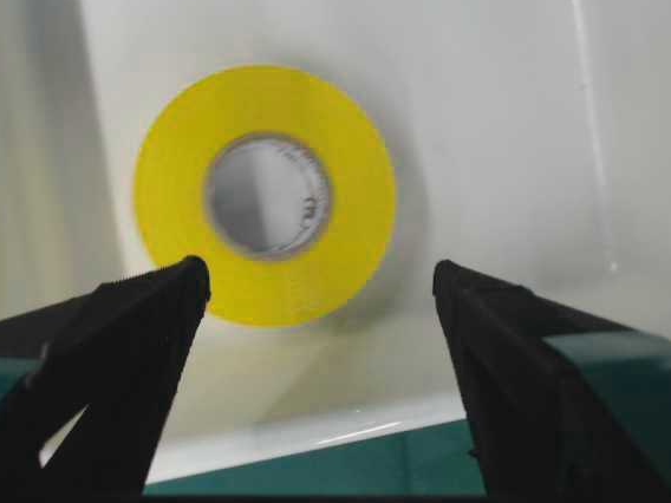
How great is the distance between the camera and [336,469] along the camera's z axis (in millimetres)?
241

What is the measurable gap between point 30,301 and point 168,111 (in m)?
0.063

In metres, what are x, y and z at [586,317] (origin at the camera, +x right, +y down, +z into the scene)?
(0.037, 0.010, 0.112)

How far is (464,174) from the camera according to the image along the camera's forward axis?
0.251 m

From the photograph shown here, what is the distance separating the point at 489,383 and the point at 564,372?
0.040 meters

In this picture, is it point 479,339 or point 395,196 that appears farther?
point 395,196

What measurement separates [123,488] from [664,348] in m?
0.079

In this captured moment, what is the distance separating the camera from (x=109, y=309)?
0.113 m

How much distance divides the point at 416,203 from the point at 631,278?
79mm

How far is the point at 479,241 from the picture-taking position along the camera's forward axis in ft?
0.825

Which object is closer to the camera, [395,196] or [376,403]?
[376,403]

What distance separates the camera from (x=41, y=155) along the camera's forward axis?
0.219 m

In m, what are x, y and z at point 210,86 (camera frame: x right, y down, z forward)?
(-0.034, -0.046, 0.213)

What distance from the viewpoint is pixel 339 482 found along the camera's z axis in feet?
0.790

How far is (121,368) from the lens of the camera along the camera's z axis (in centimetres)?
10.9

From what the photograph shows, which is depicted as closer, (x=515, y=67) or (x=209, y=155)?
(x=209, y=155)

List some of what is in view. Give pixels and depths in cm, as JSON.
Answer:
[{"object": "yellow tape", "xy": [265, 195], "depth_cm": 23.4}]

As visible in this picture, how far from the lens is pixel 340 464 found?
0.241 metres
